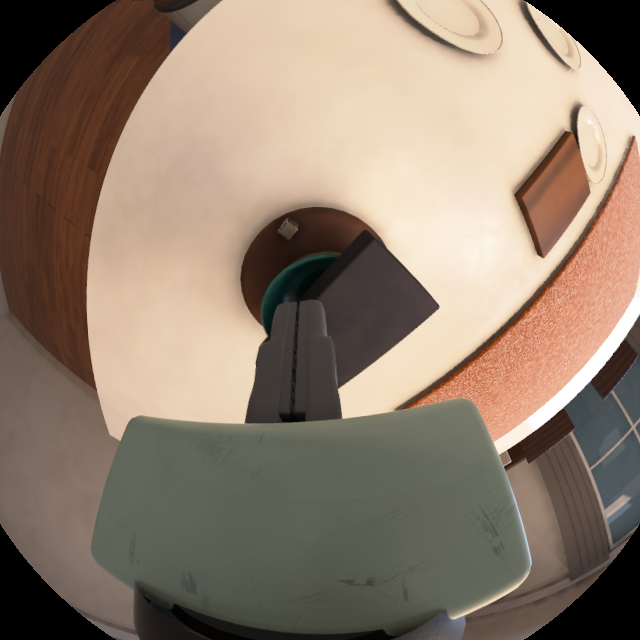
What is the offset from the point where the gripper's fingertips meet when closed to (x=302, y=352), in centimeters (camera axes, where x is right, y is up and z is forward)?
(0.4, -2.9, -5.4)

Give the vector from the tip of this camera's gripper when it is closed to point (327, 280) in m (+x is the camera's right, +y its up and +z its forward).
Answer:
(0.015, 0.005, -0.003)

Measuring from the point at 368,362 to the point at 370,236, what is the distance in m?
0.091

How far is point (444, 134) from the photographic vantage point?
0.131m

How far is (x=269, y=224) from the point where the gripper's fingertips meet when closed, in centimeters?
7.7

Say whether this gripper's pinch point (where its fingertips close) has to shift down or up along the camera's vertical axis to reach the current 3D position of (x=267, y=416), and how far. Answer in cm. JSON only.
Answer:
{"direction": "down", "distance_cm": 4.4}

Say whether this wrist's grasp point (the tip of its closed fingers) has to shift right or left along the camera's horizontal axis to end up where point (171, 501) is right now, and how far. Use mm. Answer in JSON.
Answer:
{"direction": "left", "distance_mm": 17}

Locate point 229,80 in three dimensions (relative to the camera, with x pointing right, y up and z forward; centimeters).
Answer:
(-7.2, 19.2, 9.9)

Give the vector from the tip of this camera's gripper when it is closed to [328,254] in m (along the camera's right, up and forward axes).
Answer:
(0.016, 0.024, 0.006)

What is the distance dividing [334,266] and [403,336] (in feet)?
0.223

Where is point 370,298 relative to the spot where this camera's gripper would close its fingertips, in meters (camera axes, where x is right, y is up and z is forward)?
(0.040, -0.005, -0.001)

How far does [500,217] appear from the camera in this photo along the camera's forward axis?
0.566 feet

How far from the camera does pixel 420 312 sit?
5.51 inches

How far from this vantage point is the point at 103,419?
152.5cm

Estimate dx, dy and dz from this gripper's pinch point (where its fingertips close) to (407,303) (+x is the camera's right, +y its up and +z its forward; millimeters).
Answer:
(65, -7, 2)

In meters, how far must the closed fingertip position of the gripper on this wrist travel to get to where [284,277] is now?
0.047

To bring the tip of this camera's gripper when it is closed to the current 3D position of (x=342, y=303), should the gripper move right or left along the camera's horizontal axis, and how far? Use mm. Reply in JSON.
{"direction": "right", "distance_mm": 24}

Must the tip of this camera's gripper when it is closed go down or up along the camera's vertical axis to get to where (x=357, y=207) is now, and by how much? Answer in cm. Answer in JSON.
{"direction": "up", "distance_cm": 7.7}

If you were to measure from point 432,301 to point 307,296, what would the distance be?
0.266 feet

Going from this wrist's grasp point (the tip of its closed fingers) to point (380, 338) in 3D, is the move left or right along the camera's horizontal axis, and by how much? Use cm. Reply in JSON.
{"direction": "right", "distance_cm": 5.2}
